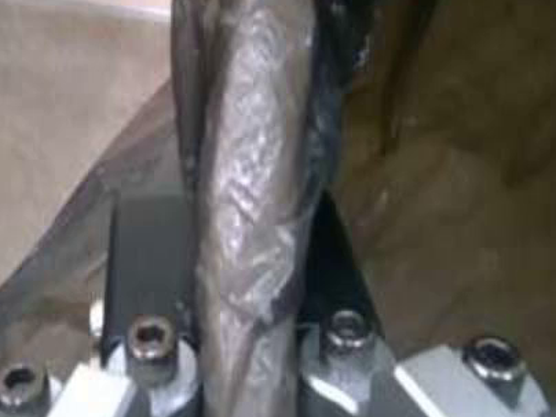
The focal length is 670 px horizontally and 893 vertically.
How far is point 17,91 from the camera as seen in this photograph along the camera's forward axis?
716 mm

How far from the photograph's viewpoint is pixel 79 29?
2.671 feet

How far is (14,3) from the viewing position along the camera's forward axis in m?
0.81

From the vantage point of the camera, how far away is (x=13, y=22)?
0.79 meters

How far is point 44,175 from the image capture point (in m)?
0.65

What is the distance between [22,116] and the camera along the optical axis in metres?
0.70
